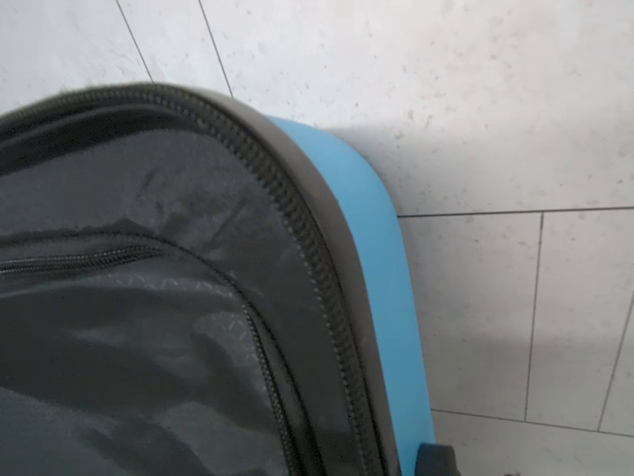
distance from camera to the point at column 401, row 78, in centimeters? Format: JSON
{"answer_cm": 13.8}

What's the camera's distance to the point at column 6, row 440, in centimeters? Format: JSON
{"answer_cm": 18.8}

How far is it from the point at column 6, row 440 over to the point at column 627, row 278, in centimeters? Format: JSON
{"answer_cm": 28.3}

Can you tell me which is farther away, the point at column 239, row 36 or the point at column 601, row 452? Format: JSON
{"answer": "point at column 601, row 452"}

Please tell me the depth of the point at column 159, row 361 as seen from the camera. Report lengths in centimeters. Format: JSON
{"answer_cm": 13.2}

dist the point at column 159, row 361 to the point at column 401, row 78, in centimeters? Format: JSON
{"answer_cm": 12.2}

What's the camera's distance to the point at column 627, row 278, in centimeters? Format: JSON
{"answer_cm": 14.1}

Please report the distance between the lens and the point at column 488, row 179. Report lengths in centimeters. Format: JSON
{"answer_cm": 14.2}

